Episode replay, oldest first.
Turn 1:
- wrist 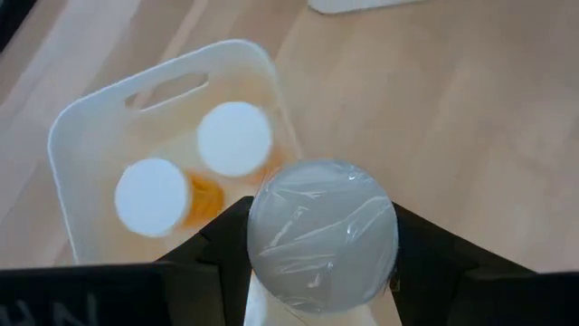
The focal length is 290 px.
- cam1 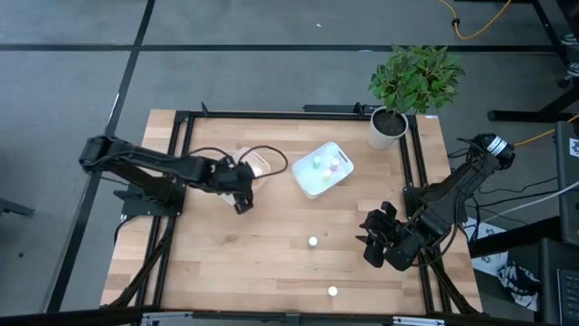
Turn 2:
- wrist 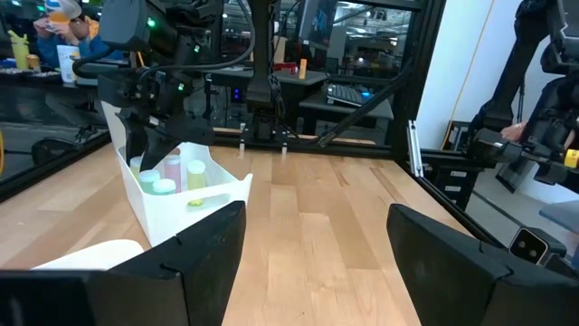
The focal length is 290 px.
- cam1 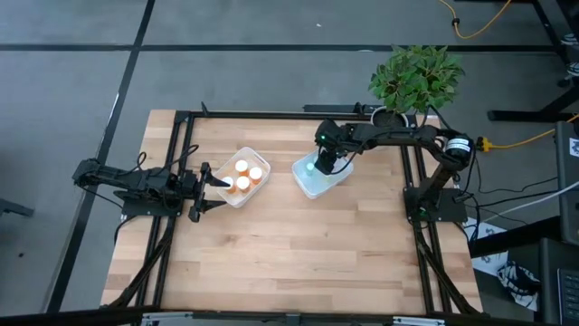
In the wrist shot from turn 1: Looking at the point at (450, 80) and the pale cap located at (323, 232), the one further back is the point at (450, 80).
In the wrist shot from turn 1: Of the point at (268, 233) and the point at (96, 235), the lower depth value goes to the point at (268, 233).
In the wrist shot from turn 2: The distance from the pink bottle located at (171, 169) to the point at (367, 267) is 0.322 m.
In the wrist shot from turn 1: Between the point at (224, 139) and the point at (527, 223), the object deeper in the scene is the point at (527, 223).
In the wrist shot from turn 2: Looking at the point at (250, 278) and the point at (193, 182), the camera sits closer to the point at (250, 278).
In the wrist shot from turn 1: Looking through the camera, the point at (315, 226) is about 0.084 m away.
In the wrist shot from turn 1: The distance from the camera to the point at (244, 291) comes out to 0.090 m.
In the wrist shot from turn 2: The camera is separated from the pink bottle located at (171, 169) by 0.461 m.
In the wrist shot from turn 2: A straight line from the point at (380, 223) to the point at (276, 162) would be 0.302 m long.
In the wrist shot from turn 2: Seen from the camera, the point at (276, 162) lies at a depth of 0.691 m.
